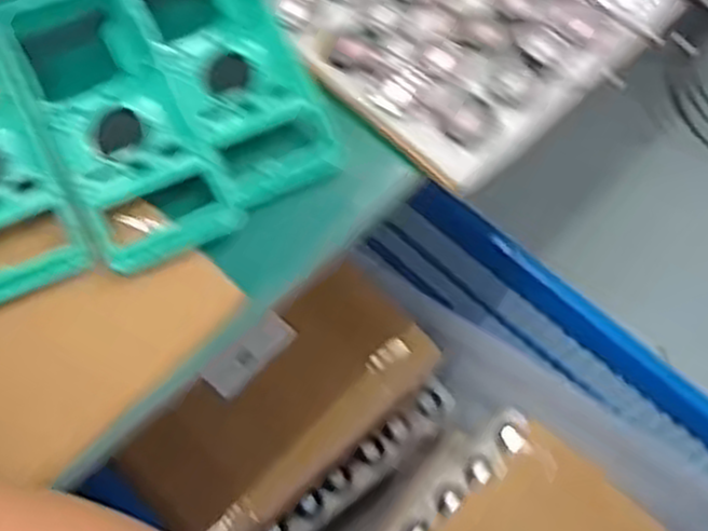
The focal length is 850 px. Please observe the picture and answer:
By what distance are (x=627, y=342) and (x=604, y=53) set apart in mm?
422

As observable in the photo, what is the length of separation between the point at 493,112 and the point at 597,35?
106 mm

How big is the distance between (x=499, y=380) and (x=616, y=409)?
12.3cm

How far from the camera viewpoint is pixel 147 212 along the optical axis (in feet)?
1.557

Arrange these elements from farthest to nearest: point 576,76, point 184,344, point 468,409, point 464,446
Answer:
point 468,409 → point 464,446 → point 576,76 → point 184,344

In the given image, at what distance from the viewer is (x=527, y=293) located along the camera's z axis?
0.965m

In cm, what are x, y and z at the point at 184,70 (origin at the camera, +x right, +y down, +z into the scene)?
(-10.4, -12.0, 50.8)

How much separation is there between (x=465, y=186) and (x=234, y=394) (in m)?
0.403

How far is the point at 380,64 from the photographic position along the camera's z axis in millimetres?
549

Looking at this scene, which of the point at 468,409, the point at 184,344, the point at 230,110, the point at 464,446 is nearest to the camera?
the point at 184,344

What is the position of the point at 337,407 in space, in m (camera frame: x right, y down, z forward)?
(-0.021, 0.140, 0.871)

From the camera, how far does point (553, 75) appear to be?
577mm

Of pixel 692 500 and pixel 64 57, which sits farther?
pixel 692 500

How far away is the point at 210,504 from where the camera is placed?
81.4 centimetres

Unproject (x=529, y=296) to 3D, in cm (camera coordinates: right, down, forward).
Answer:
(17.8, 3.0, 96.5)

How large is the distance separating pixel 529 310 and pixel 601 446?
0.164 m

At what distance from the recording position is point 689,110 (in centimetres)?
166.8

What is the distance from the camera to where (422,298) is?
1.086 m

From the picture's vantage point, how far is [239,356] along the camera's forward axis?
85.8cm

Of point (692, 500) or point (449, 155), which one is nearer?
point (449, 155)

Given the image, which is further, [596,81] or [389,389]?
[389,389]

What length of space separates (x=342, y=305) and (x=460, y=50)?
36.8 centimetres

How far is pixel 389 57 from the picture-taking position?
0.554m
